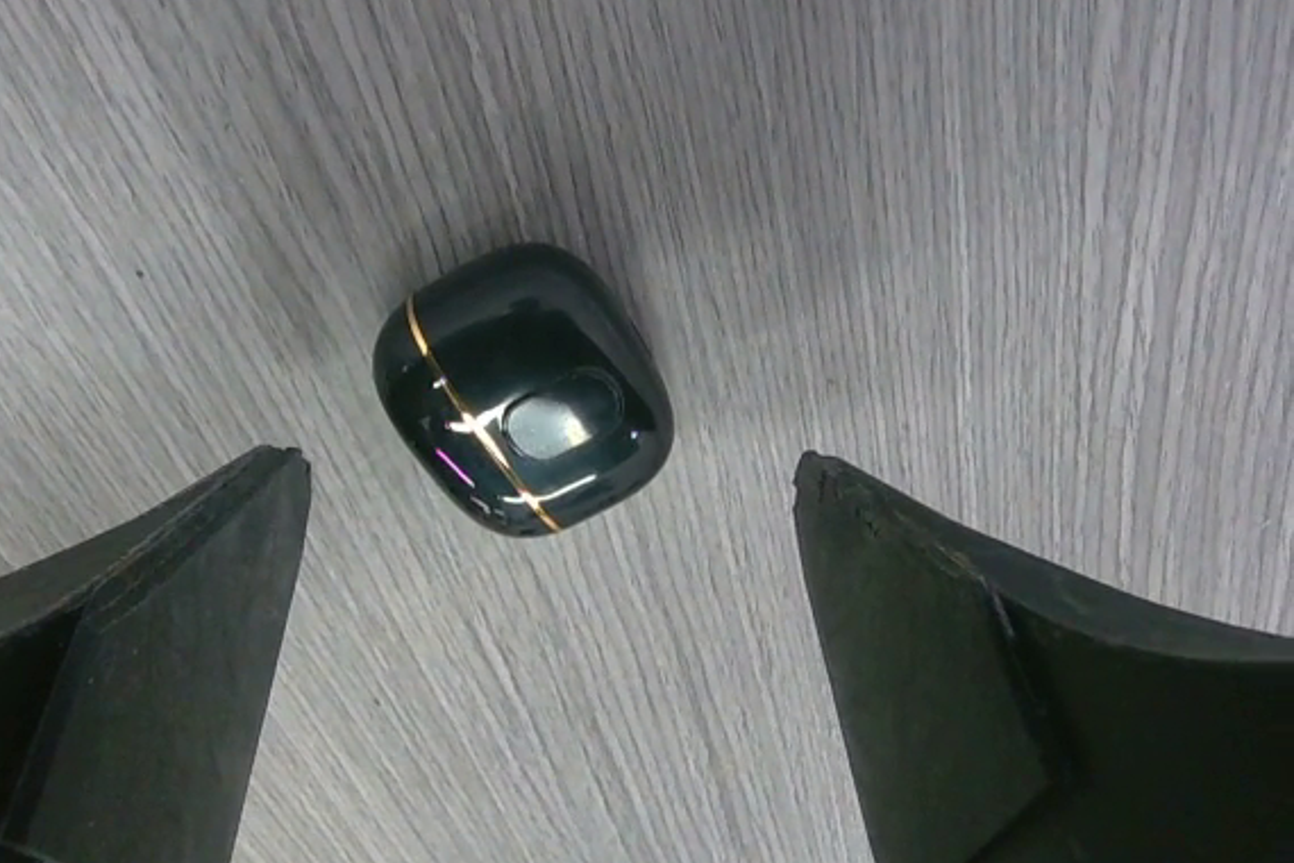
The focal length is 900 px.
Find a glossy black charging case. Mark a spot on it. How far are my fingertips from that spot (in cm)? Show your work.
Where the fingertips would meet: at (549, 470), depth ≈ 14.9 cm
Glossy black charging case: at (518, 384), depth ≈ 14.6 cm
Ahead = object depth - fingertip depth = 14.6 - 14.9 = -0.3 cm
Right of the fingertips ≈ -0.5 cm
Down from the fingertips ≈ -1.4 cm
Straight-line distance = √(ahead² + right² + down²) = √((-0.3)² + (-0.5)² + (-1.4)²) = 1.5 cm
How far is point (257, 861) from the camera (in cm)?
23.5
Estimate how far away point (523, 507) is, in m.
0.16
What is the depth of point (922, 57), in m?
0.15
